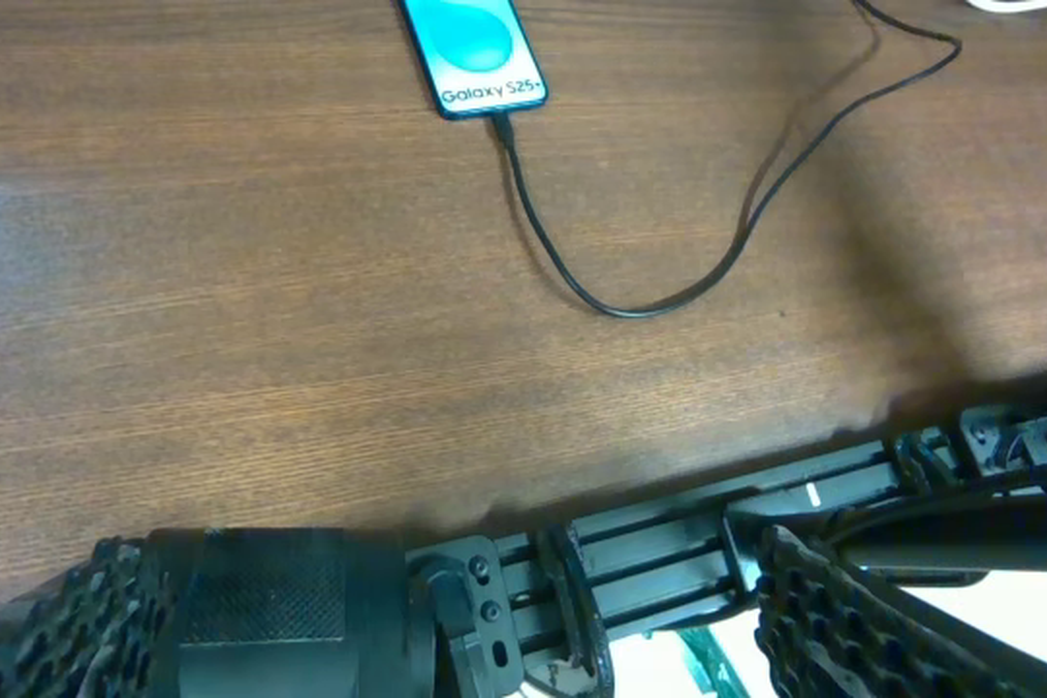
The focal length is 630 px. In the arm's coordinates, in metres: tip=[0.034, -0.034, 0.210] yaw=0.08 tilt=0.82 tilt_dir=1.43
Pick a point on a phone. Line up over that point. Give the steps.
Phone: pixel (481, 70)
Spot straight below the gripper: (358, 570)
Gap right in the picture ≈ 0.058 m
Gap up in the picture ≈ 0.302 m
Picture right, in the arm's axes = (cos(yaw), sin(yaw)) = (cos(0.08), sin(0.08)) = (0.997, 0.080)
Picture up, in the arm's axes = (-sin(yaw), cos(yaw)) = (-0.080, 0.997)
Move = gap right × picture right + gap up × picture up = 0.058 × (0.997, 0.080) + 0.302 × (-0.080, 0.997) = (0.034, 0.306) m
Target = tip + move = (0.034, -0.034) + (0.034, 0.306) = (0.068, 0.272) m
Length of the move = √(0.034² + 0.306²) = 0.308 m
Lined up before moving (within 0.02 m)? 0.308 ≥ 0.02, so no
